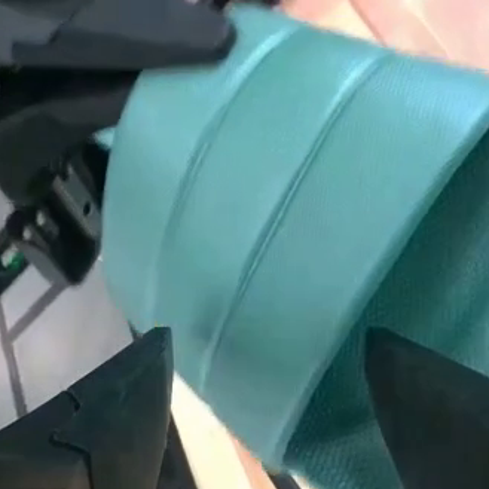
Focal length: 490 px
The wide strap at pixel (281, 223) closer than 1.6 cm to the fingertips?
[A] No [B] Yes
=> A
